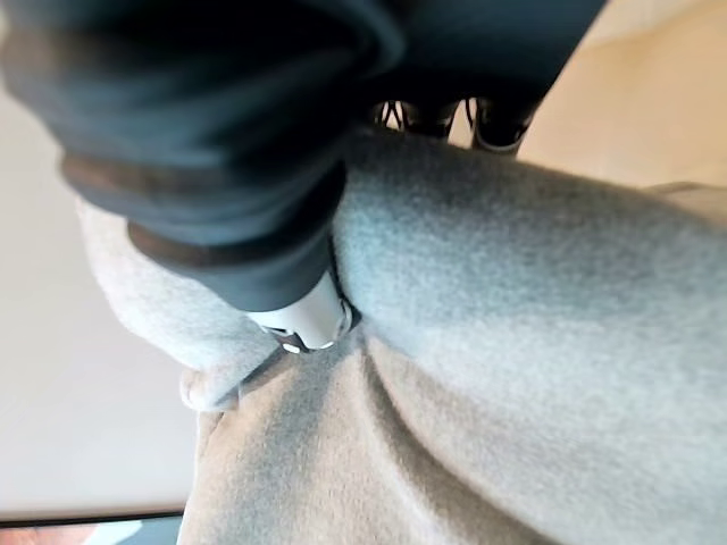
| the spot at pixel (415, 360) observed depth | 9.4 cm |
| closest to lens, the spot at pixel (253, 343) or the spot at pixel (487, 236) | the spot at pixel (487, 236) |
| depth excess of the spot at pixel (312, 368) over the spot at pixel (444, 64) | 5.1 cm |
